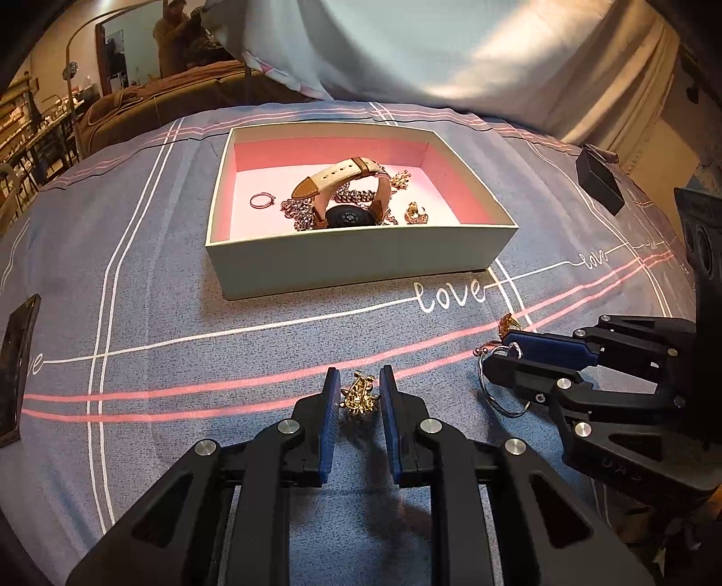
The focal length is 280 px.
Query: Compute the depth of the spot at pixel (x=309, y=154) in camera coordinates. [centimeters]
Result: 23.6 cm
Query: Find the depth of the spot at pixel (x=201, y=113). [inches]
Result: 11.8 in
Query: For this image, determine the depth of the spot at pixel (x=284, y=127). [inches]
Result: 8.0 in
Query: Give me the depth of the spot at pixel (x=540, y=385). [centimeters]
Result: 10.5 cm
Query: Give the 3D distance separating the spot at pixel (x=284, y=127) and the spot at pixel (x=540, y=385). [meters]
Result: 0.264 m
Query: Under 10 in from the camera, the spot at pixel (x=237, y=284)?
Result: yep
